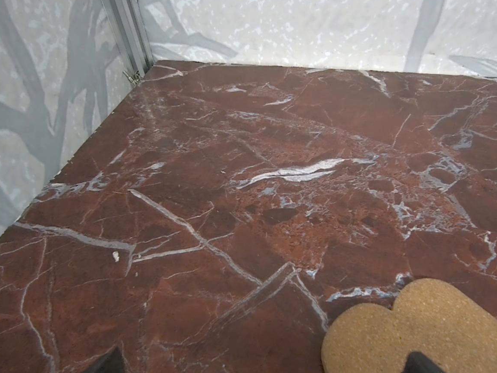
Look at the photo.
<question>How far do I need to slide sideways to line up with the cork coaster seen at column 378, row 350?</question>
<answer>Approximately 2.5 in to the right.</answer>
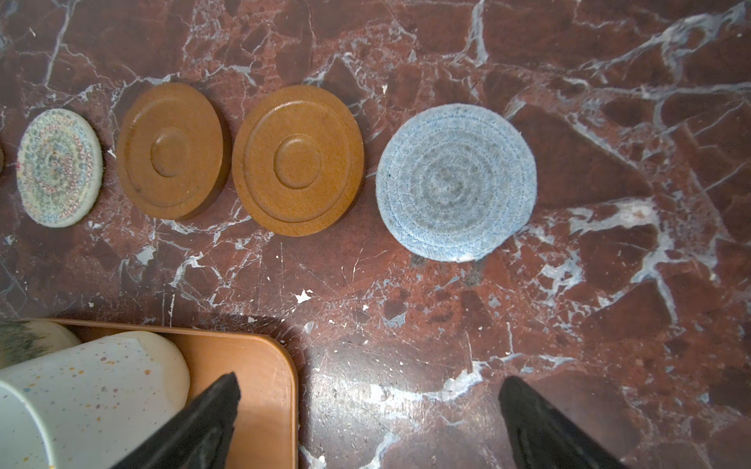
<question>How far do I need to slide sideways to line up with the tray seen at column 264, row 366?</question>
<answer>Approximately 3.1 in to the left.</answer>
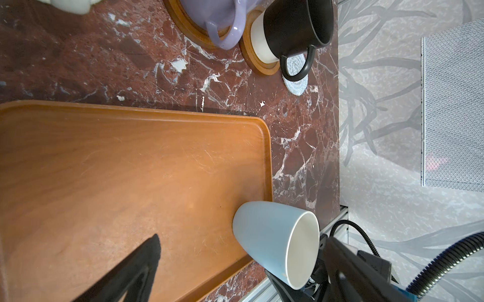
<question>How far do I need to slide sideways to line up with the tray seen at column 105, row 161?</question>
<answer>Approximately 5.0 in to the left.</answer>
